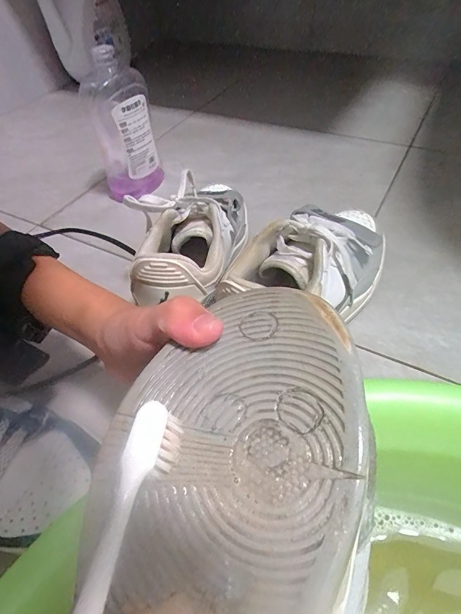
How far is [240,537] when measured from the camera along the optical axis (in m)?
0.11

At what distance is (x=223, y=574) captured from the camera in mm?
109

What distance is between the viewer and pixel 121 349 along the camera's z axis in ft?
0.62

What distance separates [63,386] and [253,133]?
52.1cm

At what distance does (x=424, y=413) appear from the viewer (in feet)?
0.55

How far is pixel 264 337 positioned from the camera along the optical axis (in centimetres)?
14.8

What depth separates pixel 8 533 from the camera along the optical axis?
0.709 feet

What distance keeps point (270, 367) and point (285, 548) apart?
57 millimetres

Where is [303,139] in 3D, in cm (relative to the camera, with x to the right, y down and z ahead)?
(12.6, -29.0, 62.7)

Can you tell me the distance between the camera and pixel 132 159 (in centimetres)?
48.4

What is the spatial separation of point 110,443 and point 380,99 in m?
0.83

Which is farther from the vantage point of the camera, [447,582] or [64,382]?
[64,382]

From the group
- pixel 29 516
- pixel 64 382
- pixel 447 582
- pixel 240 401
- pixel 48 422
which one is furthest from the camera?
pixel 64 382

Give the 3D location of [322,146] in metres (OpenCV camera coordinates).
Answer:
(0.155, -0.269, 0.606)

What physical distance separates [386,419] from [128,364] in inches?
5.18

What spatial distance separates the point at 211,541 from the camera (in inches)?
4.46

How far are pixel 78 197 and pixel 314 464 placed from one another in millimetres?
549

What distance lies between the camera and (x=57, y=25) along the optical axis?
2.454 feet

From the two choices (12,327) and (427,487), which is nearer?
(427,487)

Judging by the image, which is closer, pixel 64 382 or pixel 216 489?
pixel 216 489

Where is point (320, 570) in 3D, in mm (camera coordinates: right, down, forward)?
(26, 76, 105)

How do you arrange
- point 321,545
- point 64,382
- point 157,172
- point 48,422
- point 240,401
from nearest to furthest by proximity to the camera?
point 321,545
point 240,401
point 48,422
point 64,382
point 157,172

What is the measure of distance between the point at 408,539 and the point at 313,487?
0.12 metres
